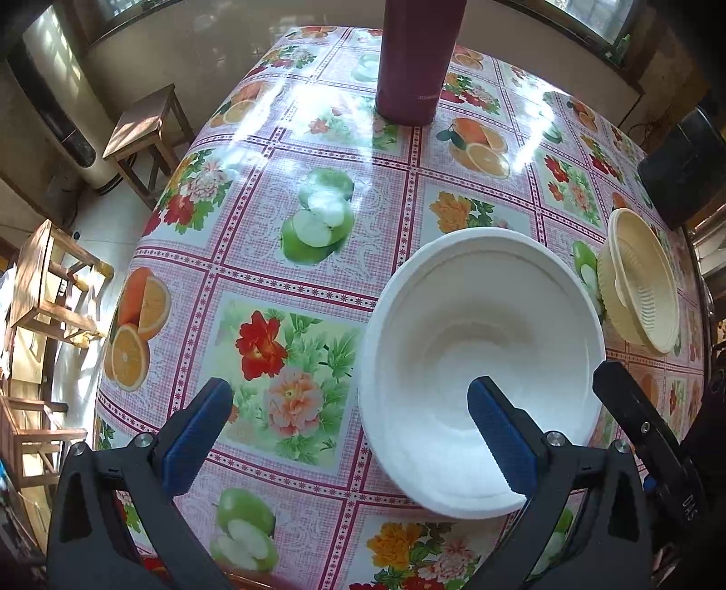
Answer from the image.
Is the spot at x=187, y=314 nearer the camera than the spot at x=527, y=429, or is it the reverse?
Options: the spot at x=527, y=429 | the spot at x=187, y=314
the spot at x=527, y=429

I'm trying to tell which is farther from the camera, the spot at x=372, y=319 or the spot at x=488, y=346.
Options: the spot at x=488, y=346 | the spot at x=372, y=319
the spot at x=488, y=346

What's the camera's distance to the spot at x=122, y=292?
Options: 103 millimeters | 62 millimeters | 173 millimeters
173 millimeters

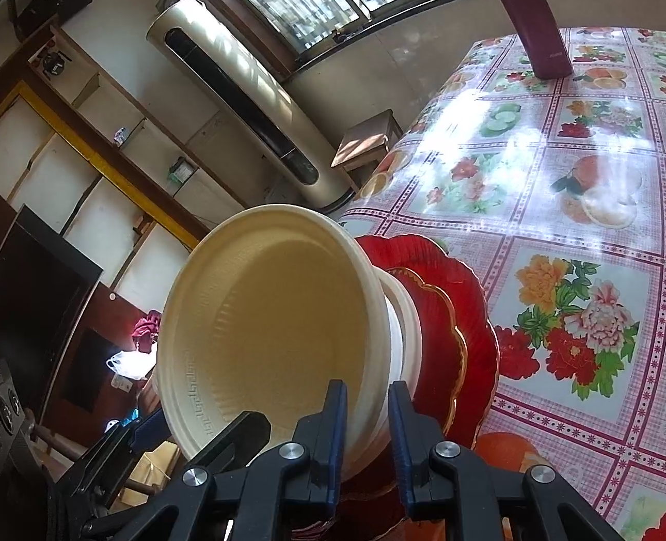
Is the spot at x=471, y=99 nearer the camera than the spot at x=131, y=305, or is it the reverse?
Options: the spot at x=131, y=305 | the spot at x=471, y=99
the spot at x=471, y=99

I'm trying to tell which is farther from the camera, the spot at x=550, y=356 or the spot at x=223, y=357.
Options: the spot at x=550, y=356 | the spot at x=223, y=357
the spot at x=223, y=357

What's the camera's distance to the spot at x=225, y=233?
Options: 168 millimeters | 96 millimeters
168 millimeters

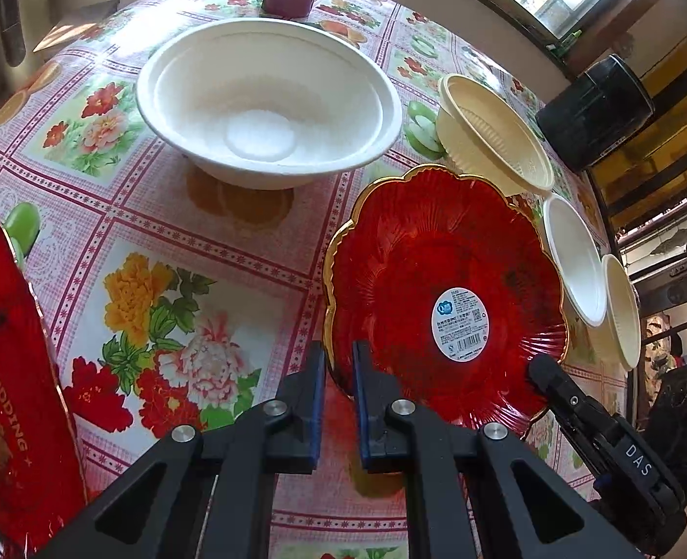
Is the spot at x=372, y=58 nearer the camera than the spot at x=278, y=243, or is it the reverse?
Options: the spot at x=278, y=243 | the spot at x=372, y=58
the spot at x=278, y=243

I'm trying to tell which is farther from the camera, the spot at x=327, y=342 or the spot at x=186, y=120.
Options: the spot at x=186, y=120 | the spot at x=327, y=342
the spot at x=186, y=120

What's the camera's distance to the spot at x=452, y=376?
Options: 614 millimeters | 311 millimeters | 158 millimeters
158 millimeters

